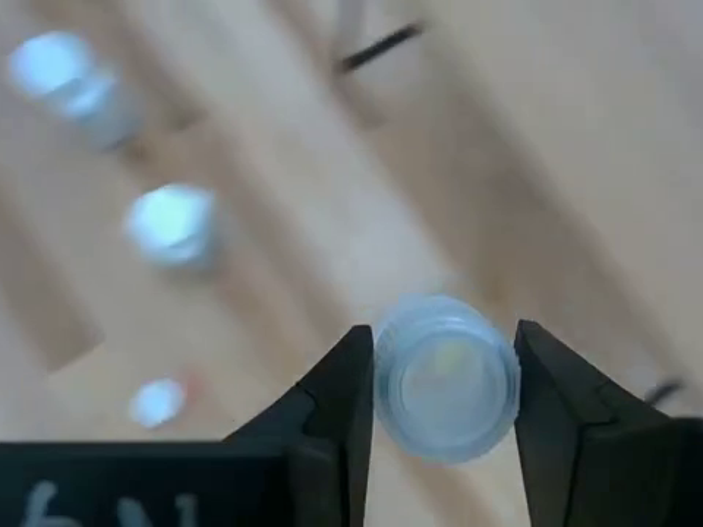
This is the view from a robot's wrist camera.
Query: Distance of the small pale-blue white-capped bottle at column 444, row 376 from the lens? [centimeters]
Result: 9.1 cm
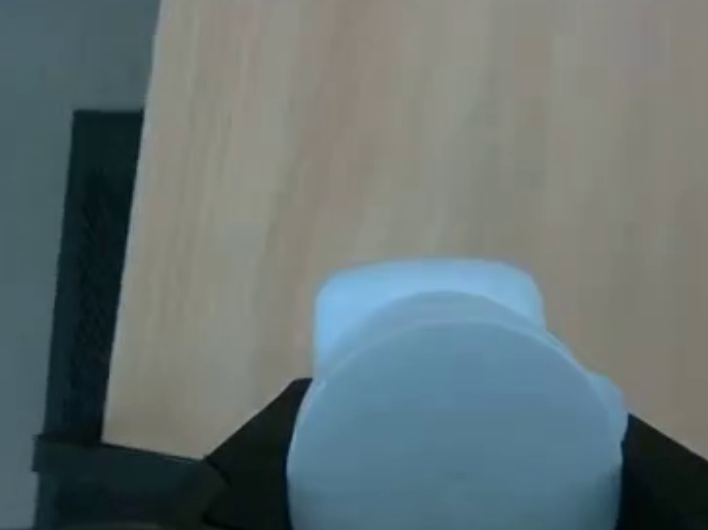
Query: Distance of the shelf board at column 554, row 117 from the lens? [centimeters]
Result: 19.7 cm
